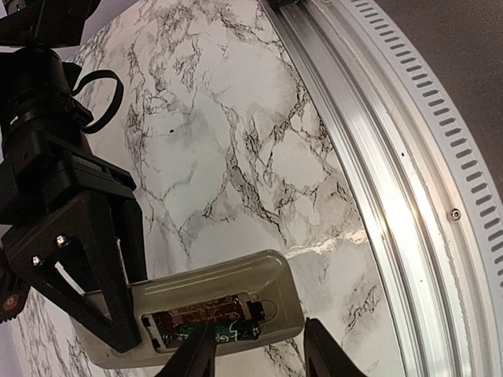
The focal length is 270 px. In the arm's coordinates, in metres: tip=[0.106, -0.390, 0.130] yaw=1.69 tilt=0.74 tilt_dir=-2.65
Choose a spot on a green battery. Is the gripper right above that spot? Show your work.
Green battery: pixel (238, 330)
Going straight down, the gripper lands at: (275, 319)
Error right in the picture ≈ -0.017 m
Error up in the picture ≈ -0.005 m
Picture right, in the arm's axes = (cos(yaw), sin(yaw)) = (cos(1.69), sin(1.69)) = (-0.119, 0.993)
Picture up, in the arm's axes = (-sin(yaw), cos(yaw)) = (-0.993, -0.119)
Move = error right · picture right + error up · picture up = -0.017 · (-0.119, 0.993) + (-0.005) · (-0.993, -0.119) = (0.007, -0.016) m
Goal = tip + move = (0.106, -0.390) + (0.007, -0.016) = (0.113, -0.406) m
Length of the move = √(0.007² + (-0.016)²) = 0.017 m
Lined up (within 0.02 m)? 0.017 < 0.02, so yes
